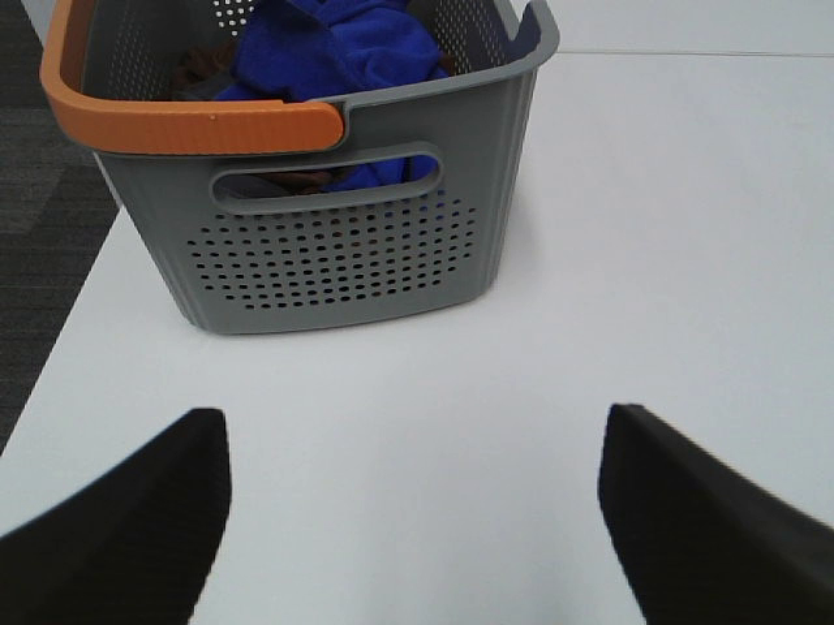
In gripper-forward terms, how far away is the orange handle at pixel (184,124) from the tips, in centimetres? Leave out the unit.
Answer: 20.0
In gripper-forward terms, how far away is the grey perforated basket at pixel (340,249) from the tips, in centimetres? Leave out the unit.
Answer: 26.3
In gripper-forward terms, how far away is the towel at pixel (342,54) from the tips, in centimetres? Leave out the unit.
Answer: 39.6
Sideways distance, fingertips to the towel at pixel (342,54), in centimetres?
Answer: 4.7 left
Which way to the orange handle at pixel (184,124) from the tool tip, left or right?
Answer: left
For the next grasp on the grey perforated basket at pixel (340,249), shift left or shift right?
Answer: left
